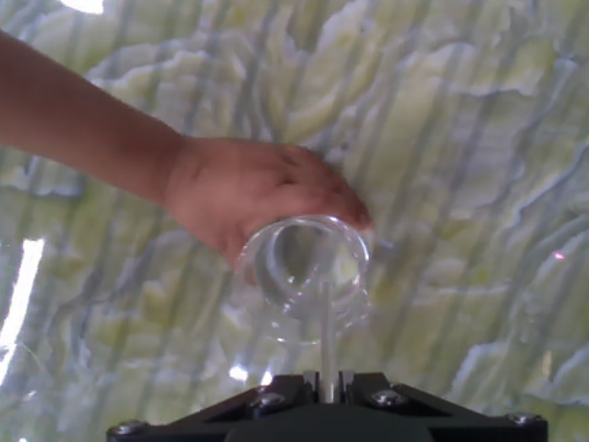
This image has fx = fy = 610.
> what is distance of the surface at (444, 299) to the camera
54.3 cm
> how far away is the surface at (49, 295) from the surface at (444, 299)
37.5 cm
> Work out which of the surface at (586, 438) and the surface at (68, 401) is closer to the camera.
The surface at (586, 438)
